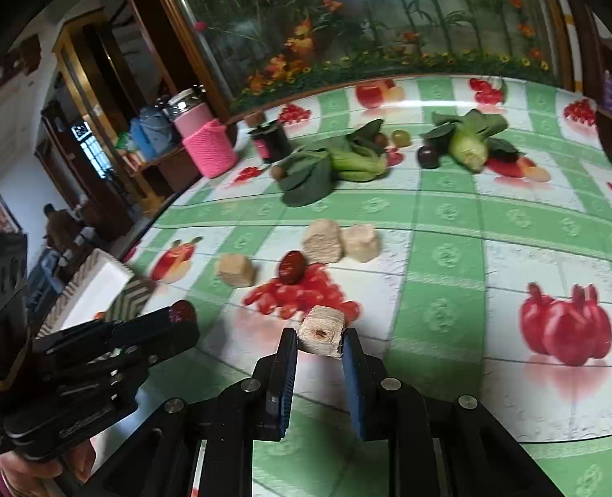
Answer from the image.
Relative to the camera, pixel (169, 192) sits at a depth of one hundred ninety-four centimetres.
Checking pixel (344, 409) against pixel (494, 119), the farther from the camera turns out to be pixel (494, 119).
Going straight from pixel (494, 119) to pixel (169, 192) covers two hundred twenty-six centimetres.
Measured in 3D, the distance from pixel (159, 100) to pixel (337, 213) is one hundred eighty centimetres.
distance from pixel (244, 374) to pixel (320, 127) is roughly forty-four centimetres
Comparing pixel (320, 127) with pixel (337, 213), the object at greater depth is pixel (320, 127).
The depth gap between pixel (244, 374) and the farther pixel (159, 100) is one hundred sixteen centimetres.
